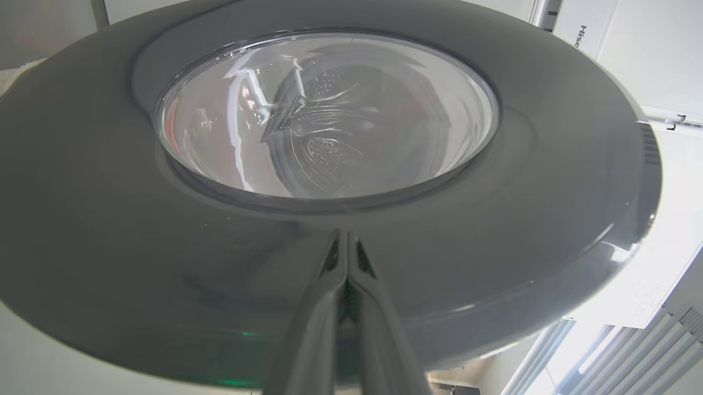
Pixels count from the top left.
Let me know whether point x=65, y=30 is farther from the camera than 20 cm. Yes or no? Yes.
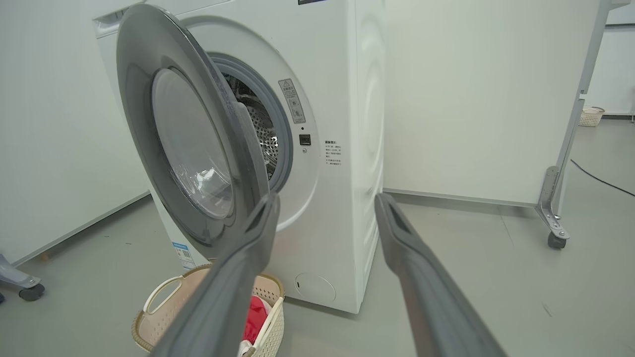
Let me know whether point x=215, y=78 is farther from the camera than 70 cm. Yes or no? No.
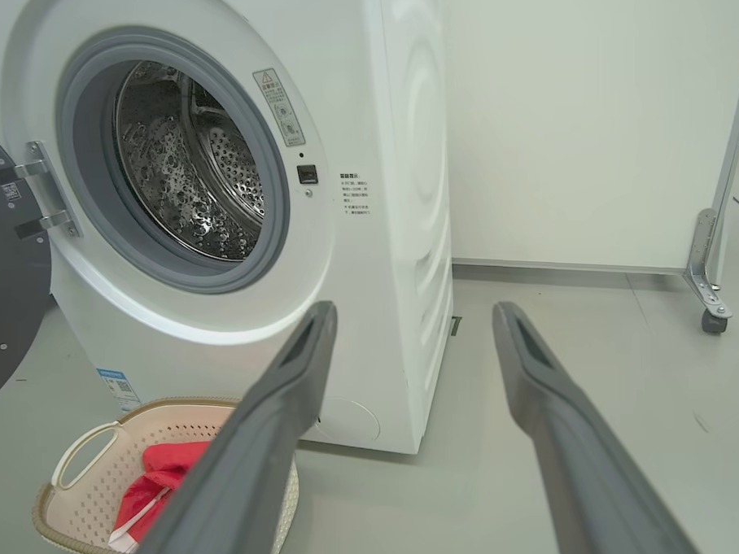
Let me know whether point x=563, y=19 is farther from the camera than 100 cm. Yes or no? No.
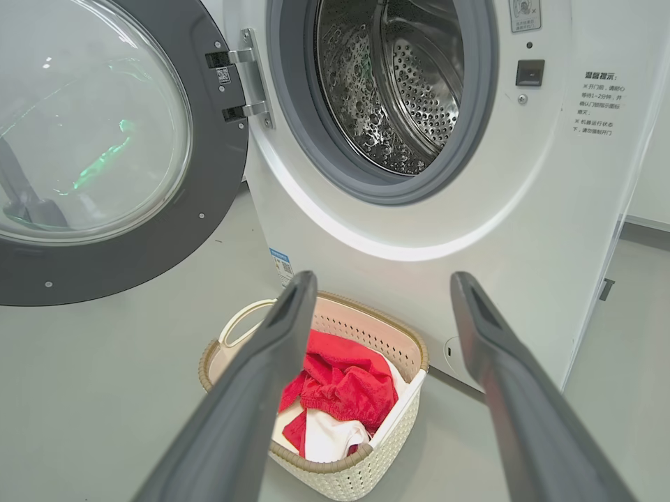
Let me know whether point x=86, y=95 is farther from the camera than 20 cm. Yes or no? Yes.
